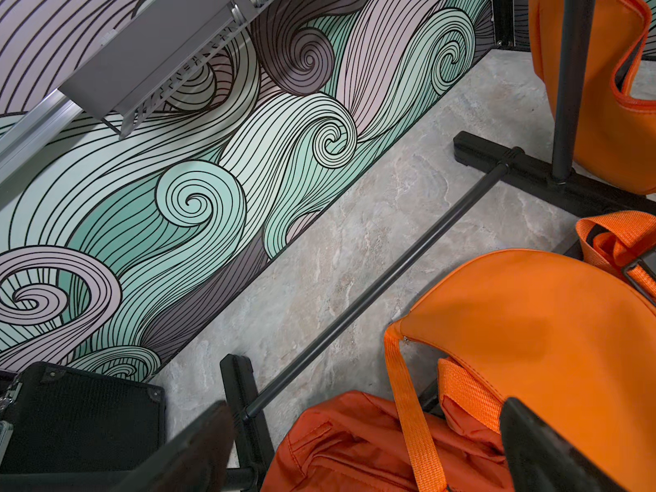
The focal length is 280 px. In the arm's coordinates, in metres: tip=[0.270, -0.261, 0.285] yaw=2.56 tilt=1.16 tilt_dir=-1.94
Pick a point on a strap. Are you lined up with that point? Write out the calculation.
Strap: pixel (425, 463)
Where the gripper would land if it went straight down: (468, 447)
Error right in the image ≈ -0.037 m
Error up in the image ≈ -0.011 m
Image right, in the arm's axes = (cos(yaw), sin(yaw)) = (cos(2.56), sin(2.56)) = (-0.836, 0.549)
Image up, in the arm's axes = (-sin(yaw), cos(yaw)) = (-0.549, -0.836)
Move = error right × image right + error up × image up = -0.037 × (-0.836, 0.549) + (-0.011) × (-0.549, -0.836) = (0.037, -0.011) m
Target = tip + move = (0.270, -0.261) + (0.037, -0.011) = (0.307, -0.272) m
Length of the move = √(0.037² + (-0.011)²) = 0.039 m
Lined up (within 0.02 m)? 0.039 ≥ 0.02, so no
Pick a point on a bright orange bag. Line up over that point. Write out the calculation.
Bright orange bag: pixel (652, 146)
Where the gripper would land if it went straight down: (468, 447)
Error right in the image ≈ 0.216 m
Error up in the image ≈ 0.198 m
Image right, in the arm's axes = (cos(yaw), sin(yaw)) = (cos(2.56), sin(2.56)) = (-0.836, 0.549)
Image up, in the arm's axes = (-sin(yaw), cos(yaw)) = (-0.549, -0.836)
Move = error right × image right + error up × image up = 0.216 × (-0.836, 0.549) + 0.198 × (-0.549, -0.836) = (-0.289, -0.047) m
Target = tip + move = (0.270, -0.261) + (-0.289, -0.047) = (-0.019, -0.308) m
Length of the move = √((-0.289)² + (-0.047)²) = 0.293 m
Lined up to begin with (within 0.02 m)? 0.293 ≥ 0.02, so no
